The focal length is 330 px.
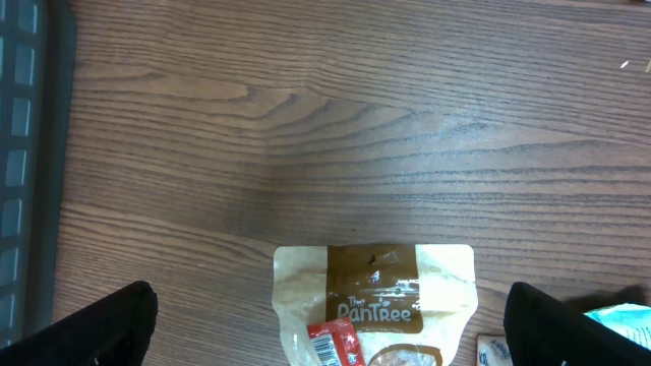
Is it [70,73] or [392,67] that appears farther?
[70,73]

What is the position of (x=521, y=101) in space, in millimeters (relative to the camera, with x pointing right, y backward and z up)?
(145, -244, 62)

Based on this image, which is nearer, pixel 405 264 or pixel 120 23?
pixel 405 264

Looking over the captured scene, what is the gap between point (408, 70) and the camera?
252 mm

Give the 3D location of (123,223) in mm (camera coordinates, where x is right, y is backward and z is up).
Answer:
(-177, -285, -34)

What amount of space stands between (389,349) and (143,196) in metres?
0.234

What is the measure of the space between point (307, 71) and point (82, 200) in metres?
0.227

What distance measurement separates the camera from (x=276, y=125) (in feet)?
0.872

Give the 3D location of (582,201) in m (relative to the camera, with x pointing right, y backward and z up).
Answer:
(0.190, -0.244, -0.013)

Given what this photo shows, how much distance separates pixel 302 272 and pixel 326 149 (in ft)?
0.327

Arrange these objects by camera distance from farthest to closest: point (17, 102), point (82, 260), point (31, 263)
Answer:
point (82, 260) → point (31, 263) → point (17, 102)

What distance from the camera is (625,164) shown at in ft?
0.784

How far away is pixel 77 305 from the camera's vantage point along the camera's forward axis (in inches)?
11.66

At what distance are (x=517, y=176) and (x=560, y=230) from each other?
0.052m

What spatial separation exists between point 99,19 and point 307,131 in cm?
20.4

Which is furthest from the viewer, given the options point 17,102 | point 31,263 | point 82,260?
point 82,260

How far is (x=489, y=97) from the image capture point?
0.809ft

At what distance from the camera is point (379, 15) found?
0.252 m

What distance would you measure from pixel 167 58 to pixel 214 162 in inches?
3.73

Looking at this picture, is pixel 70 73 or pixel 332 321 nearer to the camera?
pixel 332 321

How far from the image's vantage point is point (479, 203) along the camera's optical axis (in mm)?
252

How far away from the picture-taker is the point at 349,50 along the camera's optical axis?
10.08 inches

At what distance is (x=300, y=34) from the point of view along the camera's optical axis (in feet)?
0.851
